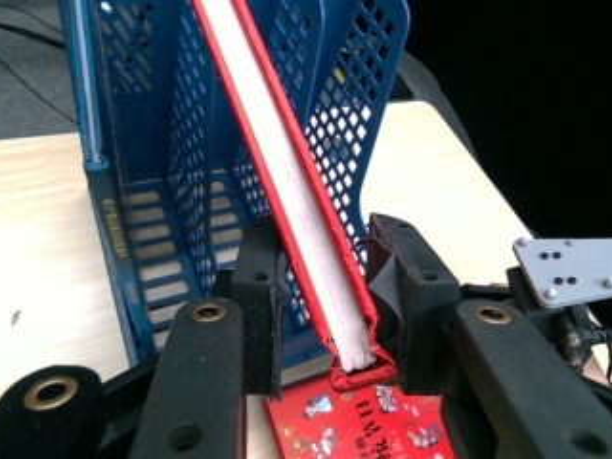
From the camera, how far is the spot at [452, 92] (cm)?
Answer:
161.2
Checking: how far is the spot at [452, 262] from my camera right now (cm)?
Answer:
57.3
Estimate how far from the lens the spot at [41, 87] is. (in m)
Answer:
1.234
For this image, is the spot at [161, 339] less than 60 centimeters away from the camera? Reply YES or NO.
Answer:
YES.
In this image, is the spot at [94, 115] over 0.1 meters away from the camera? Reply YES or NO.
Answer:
YES.
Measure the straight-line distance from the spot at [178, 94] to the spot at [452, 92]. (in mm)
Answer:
1474
